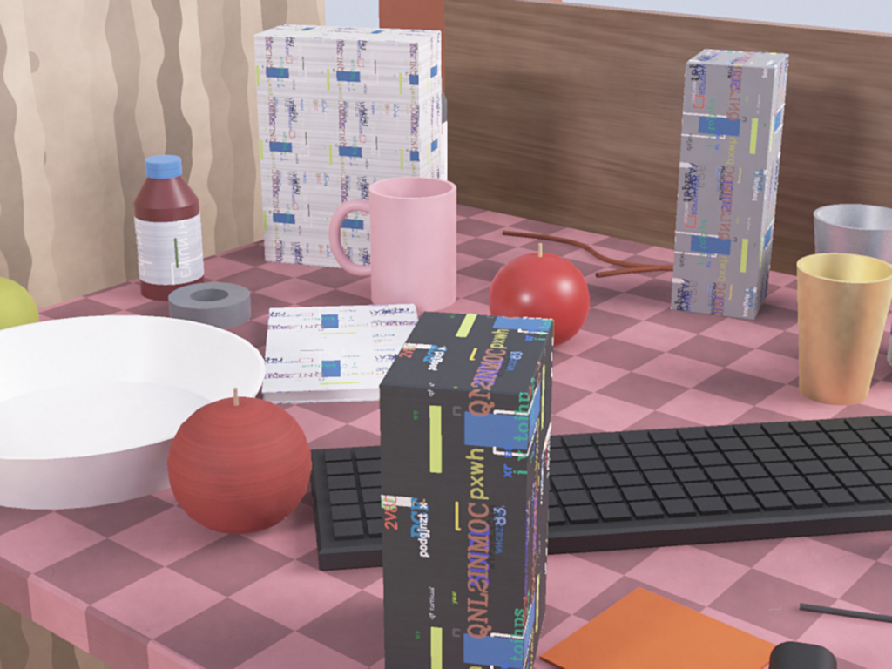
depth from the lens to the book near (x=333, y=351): 103cm
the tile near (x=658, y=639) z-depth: 68cm
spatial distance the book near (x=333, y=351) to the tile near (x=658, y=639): 42cm
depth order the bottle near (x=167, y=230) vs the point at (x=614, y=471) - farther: the bottle near (x=167, y=230)
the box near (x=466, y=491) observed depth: 58cm
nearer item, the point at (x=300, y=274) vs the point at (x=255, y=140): the point at (x=300, y=274)
